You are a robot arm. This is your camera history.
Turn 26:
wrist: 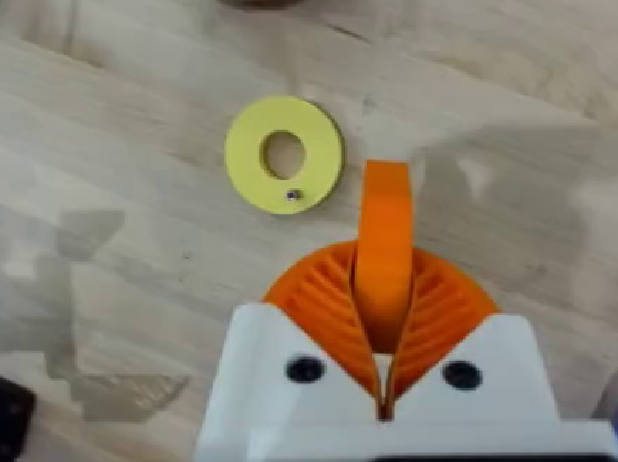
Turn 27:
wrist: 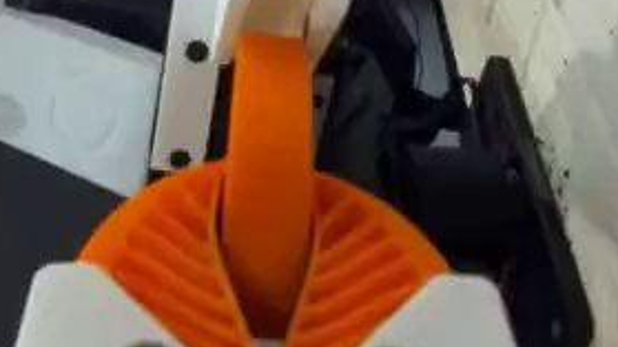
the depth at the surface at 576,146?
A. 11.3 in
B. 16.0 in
B
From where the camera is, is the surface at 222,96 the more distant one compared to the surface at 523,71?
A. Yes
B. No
B
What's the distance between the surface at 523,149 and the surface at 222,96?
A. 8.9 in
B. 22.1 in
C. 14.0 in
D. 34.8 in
A
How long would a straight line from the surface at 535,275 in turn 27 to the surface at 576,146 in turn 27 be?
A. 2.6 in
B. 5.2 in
A
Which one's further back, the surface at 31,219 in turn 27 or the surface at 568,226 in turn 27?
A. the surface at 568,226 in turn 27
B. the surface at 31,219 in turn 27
B
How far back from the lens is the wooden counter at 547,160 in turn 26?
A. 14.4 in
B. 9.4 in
A
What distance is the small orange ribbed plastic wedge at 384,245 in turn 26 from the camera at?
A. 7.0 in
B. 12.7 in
A
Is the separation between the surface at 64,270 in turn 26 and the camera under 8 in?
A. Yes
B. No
B
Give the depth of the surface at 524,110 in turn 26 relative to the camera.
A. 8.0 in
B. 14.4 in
B
